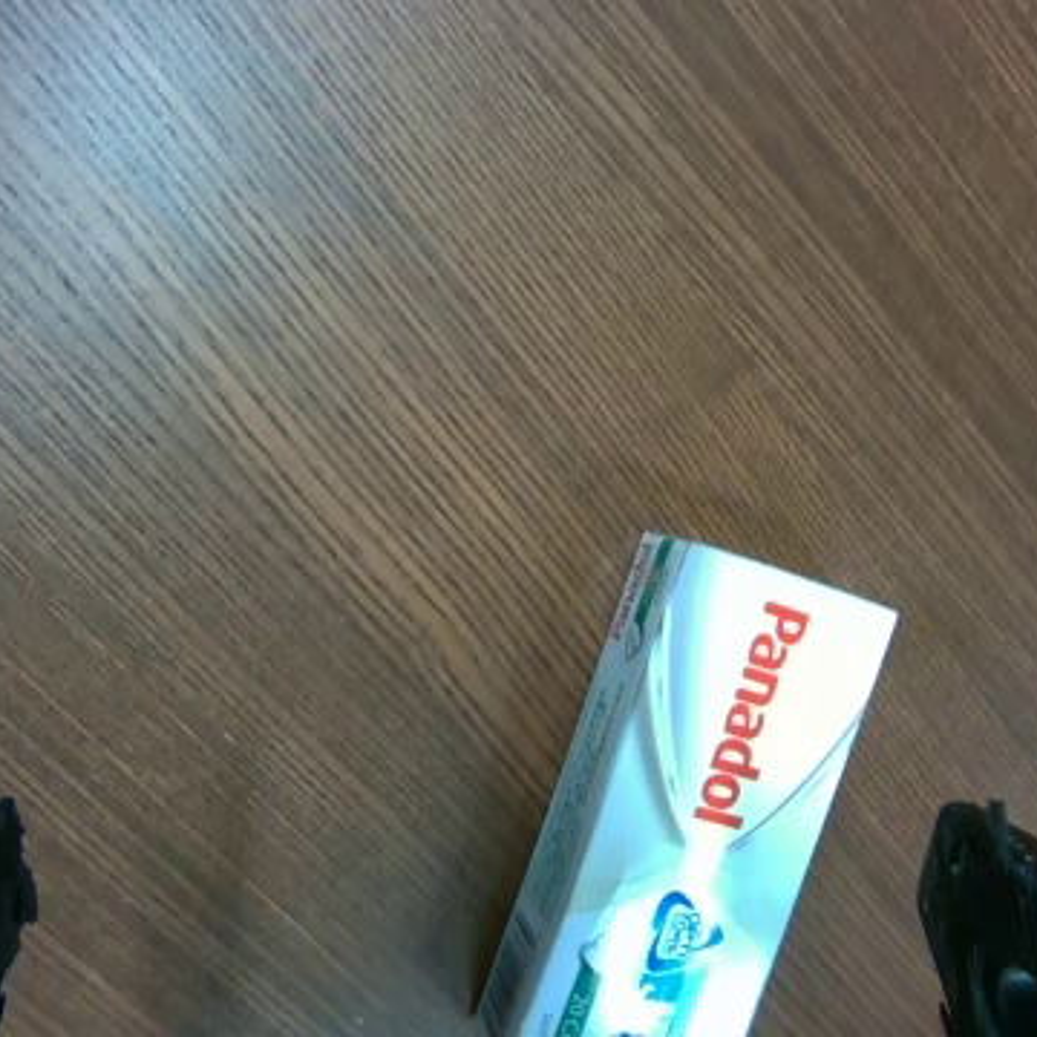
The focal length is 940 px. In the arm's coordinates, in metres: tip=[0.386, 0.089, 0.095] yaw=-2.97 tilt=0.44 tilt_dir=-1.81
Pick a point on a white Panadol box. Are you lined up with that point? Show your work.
White Panadol box: at (744, 646)
Spot straight below the gripper: (384, 648)
Error right in the image ~ 0.071 m
Error up in the image ~ 0.003 m
Image right, in the arm's axes = (cos(yaw), sin(yaw)) = (cos(-2.97), sin(-2.97)) = (-0.985, -0.171)
Image up, in the arm's axes = (-sin(yaw), cos(yaw)) = (0.171, -0.985)
Move = error right * image right + error up * image up = 0.071 * (-0.985, -0.171) + 0.003 * (0.171, -0.985) = (-0.069, -0.015) m
Target = tip + move = (0.386, 0.089) + (-0.069, -0.015) = (0.317, 0.074) m
Length of the move = sqrt((-0.069)**2 + (-0.015)**2) = 0.071 m
Lined up (within 0.02 m)? 0.071 >= 0.02, so no
